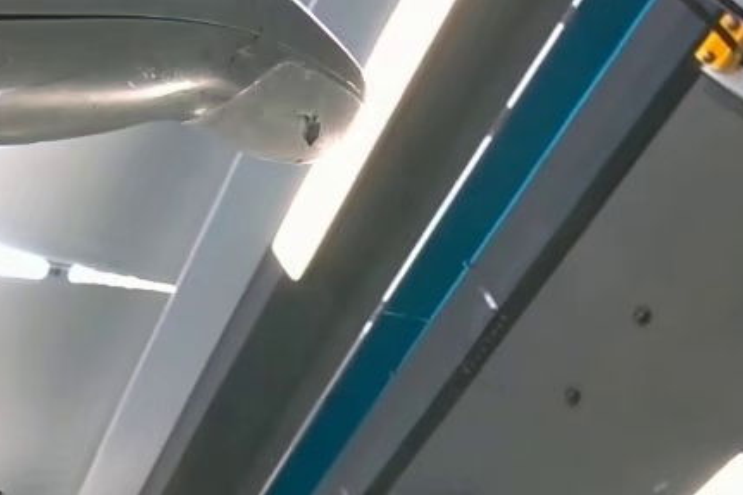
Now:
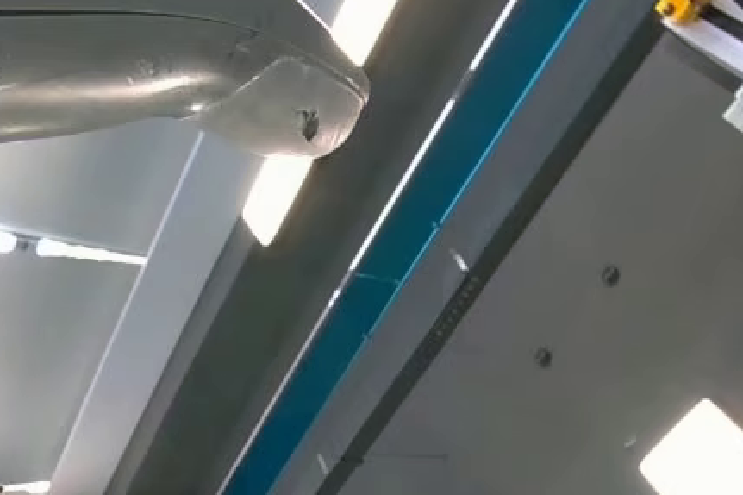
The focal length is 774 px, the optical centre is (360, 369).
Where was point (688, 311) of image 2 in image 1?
[723, 356]
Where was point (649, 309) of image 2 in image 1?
[682, 353]
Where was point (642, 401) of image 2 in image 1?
[673, 446]
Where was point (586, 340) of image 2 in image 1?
[617, 382]
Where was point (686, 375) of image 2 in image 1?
[720, 422]
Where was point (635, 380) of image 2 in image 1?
[666, 424]
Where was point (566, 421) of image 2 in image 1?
[594, 464]
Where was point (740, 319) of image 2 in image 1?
out of view
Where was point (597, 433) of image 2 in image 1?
[626, 477]
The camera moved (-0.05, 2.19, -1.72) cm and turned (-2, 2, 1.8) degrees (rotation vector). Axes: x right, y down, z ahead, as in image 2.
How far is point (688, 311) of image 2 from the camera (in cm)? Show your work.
Same point in image 1: (723, 356)
Lens distortion: small
Corrected for the turn = (723, 356) rotated by (2, -2, -1.8) degrees = (690, 319)
Parallax in y = 319 - 311 = 8 px, too small to triangulate
Depth by eye ~ 215.5 cm
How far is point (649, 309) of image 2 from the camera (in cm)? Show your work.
Same point in image 1: (682, 353)
Lens distortion: small
Corrected for the turn = (682, 353) rotated by (2, -2, -1.8) degrees = (650, 317)
Parallax in y = 317 - 309 = 8 px, too small to triangulate
Depth by eye ~ 224.0 cm
